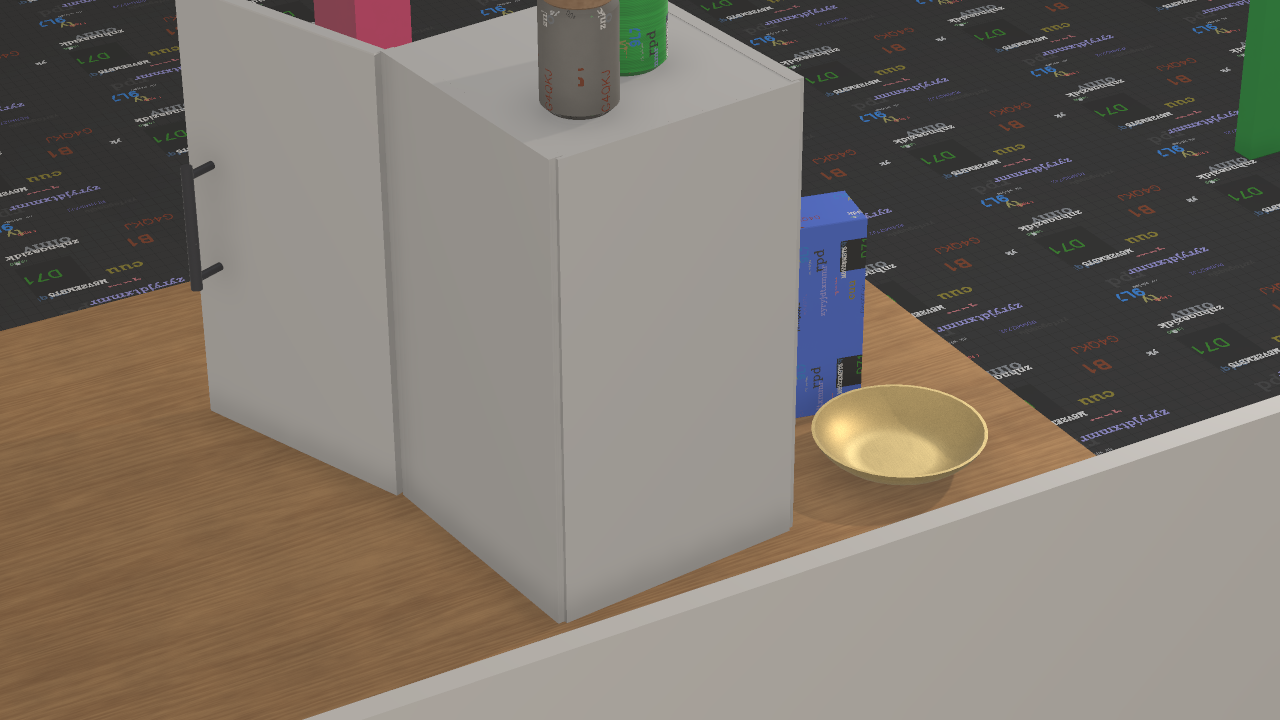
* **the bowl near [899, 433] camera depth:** 2.84 meters
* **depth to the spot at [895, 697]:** 2.34 meters
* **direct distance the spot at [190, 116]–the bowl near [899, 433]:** 0.70 meters
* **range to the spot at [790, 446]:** 2.66 meters
